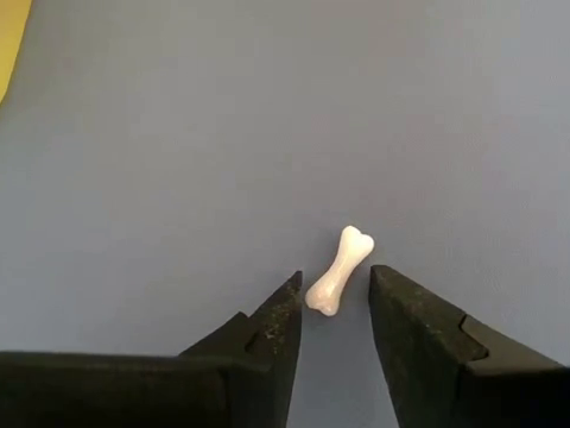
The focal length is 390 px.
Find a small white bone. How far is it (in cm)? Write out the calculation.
Location: (356, 243)
Endpoints: (317, 309), (361, 233)
Size in the image = sqrt((361 - 317)^2 + (309 - 233)^2) = 88 px
Real size ≈ 2.4 cm
Depth = focal length * real size / size in the image = 390 * 2.4 / 88 = 10.6 cm
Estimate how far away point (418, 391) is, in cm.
7.5
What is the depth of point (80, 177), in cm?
11.0
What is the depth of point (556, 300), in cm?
10.5
